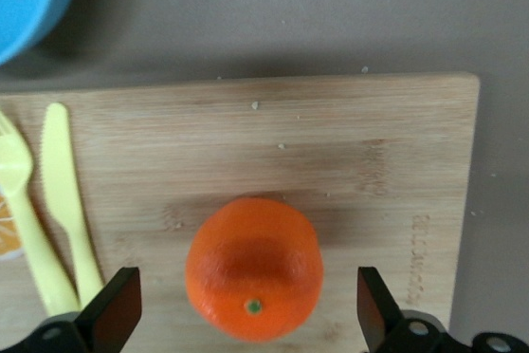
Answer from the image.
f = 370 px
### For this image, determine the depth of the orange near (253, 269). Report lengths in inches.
6.7 inches

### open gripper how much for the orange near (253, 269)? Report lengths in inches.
2.7 inches

